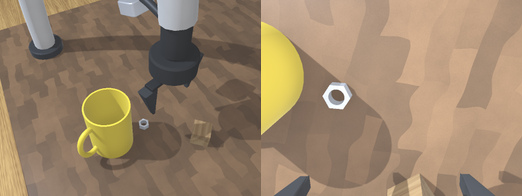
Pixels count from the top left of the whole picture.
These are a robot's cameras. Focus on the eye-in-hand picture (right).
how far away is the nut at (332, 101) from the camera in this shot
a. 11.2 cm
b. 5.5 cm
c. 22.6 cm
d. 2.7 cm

c

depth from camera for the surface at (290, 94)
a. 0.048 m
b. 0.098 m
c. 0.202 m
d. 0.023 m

c

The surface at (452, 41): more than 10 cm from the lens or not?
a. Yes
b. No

a

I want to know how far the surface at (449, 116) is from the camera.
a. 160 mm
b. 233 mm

b

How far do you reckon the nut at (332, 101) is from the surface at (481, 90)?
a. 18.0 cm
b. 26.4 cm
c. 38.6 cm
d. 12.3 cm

d

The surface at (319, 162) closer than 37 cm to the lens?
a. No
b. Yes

b

